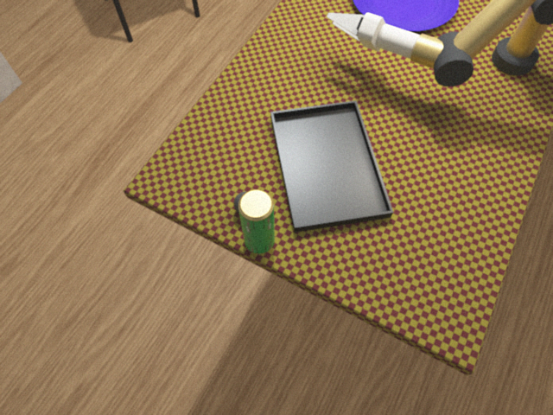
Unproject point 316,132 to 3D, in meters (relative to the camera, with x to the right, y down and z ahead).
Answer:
(0.080, -0.149, 0.887)

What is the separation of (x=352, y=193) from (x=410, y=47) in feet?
0.980

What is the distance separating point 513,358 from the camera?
5.002 ft

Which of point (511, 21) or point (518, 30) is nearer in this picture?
point (511, 21)

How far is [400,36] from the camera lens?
33.27 inches

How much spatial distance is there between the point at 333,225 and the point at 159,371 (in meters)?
1.031

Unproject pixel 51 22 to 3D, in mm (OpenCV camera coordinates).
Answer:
(-1200, -983, 2364)

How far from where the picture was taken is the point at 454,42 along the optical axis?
0.806 m

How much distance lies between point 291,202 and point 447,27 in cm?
60.5

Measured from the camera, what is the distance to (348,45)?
3.310ft

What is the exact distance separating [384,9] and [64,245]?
1.432 m

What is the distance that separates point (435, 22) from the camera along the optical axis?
1021 mm

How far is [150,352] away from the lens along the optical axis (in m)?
1.545

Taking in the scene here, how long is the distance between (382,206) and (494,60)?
454mm

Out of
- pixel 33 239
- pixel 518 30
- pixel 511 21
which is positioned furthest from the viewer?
pixel 33 239

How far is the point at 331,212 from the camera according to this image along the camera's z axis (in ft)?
2.627

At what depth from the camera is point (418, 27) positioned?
101.2cm

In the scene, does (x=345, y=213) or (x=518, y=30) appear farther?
(x=518, y=30)

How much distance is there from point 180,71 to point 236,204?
161.2 centimetres

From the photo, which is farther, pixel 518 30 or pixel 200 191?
pixel 518 30

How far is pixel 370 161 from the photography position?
85.3cm

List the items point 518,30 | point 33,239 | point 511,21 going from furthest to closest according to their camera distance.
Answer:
point 33,239 → point 518,30 → point 511,21

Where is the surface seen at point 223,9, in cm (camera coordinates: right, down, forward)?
(-28.8, -107.5, 240.4)
